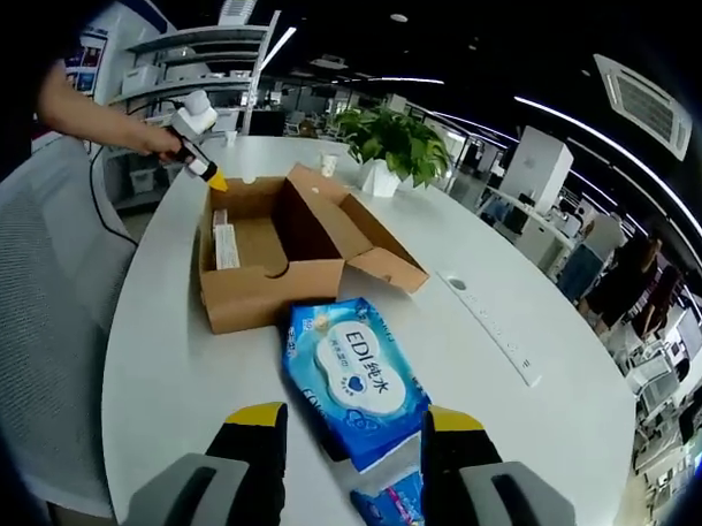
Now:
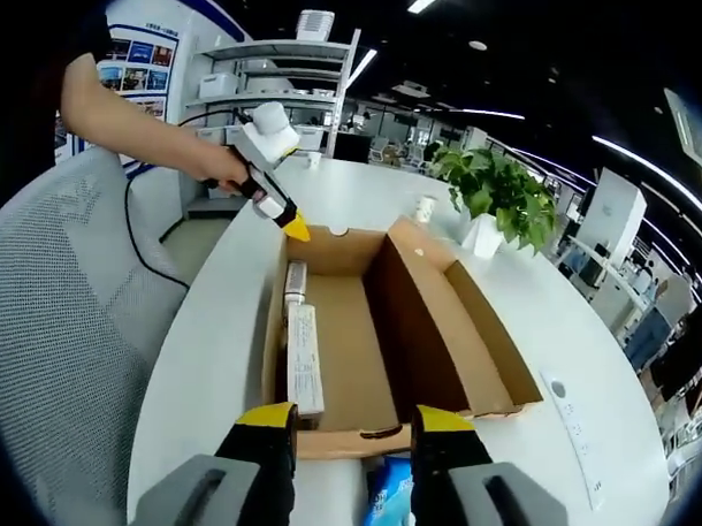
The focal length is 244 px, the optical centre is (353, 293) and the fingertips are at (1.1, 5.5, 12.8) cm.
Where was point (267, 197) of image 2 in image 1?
[195, 159]
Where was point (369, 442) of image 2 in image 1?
[274, 284]
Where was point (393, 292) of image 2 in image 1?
[295, 224]
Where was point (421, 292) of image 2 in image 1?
[317, 217]
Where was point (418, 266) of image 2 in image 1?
[315, 200]
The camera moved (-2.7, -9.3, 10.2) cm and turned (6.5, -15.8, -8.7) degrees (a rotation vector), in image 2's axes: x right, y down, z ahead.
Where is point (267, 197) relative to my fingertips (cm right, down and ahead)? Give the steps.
Match in image 1: (195, 159)
Lens distortion: too large to triangulate
Depth by eye ~ 27.0 cm
Right of the camera ~ -10.6 cm
Down from the camera ~ -11.8 cm
From the fingertips = (right, down, depth) - fingertips = (-10.6, -11.8, 27.0) - (1.1, 5.5, 12.8) = (-11.7, -17.3, 14.2) cm
Between the fingers? no
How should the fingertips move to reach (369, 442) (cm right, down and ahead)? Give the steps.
Match in image 1: (274, 284)
Lens distortion: too large to triangulate
Depth by eye ~ 14.7 cm
Right of the camera ~ 1.2 cm
Down from the camera ~ 10.4 cm
From the fingertips = (right, down, depth) - fingertips = (1.2, 10.4, 14.7) - (1.1, 5.5, 12.8) = (0.1, 4.9, 1.9) cm
Between the fingers? no
